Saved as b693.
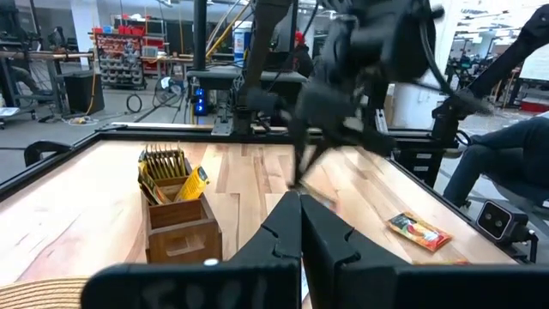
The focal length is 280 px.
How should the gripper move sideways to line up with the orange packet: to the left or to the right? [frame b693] Right
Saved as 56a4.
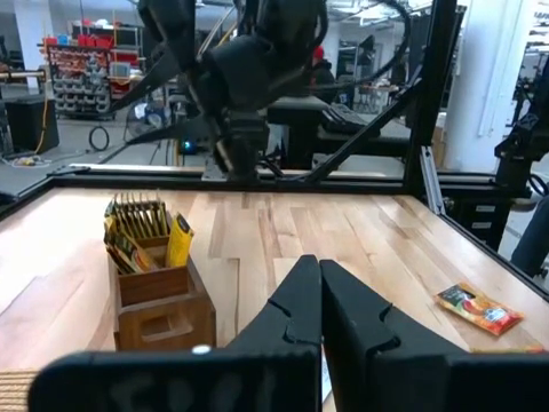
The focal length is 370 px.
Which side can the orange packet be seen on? Right
